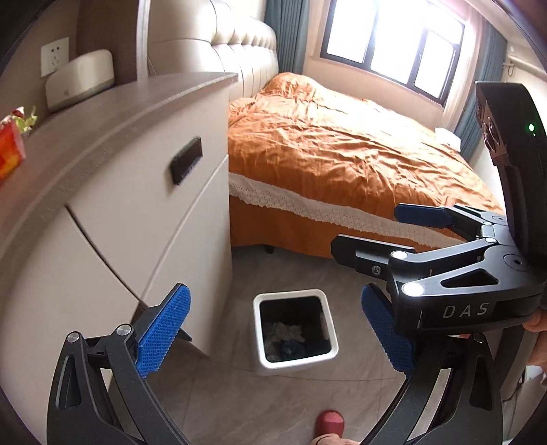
- Which of these is closer to the viewer: the spot at (373, 115) or the spot at (403, 153)?
- the spot at (403, 153)
- Which of these is closer to the viewer: the spot at (435, 174) or the spot at (400, 103)?
- the spot at (435, 174)
- Which of these is closer to the viewer: the spot at (338, 302) or the spot at (196, 301)?
- the spot at (196, 301)
- Estimate depth: the spot at (193, 68).
- The spot at (193, 68) sits about 466 mm away.
- Measure how far the spot at (435, 174) and the spot at (196, 301) are from each other.
- Estimated: 1114 mm.
